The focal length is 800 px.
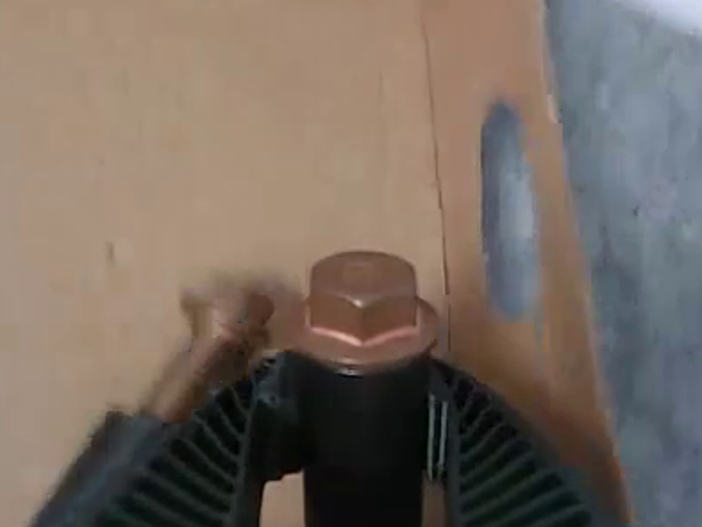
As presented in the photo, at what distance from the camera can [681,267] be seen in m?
0.207

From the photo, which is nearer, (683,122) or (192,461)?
(192,461)

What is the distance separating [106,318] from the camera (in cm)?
18.0

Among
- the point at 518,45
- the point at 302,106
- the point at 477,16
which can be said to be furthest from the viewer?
the point at 302,106

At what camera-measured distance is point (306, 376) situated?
10.9 cm

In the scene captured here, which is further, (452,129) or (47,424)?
(452,129)

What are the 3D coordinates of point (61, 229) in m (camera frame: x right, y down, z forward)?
(-0.065, -0.008, 0.187)

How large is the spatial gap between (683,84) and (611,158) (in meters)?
0.039

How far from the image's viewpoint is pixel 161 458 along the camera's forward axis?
0.328ft

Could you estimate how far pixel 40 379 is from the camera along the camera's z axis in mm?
173

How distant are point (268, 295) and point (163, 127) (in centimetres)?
5.1

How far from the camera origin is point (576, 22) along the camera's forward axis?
239 mm

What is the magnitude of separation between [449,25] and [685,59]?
83 mm

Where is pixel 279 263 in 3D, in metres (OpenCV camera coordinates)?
(-0.017, 0.000, 0.190)

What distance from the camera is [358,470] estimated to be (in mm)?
114

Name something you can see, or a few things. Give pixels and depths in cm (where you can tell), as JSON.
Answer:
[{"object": "copper bolt", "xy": [370, 311]}, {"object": "black sleeve", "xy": [365, 472], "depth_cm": 11.5}]

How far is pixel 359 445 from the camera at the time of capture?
11.2cm
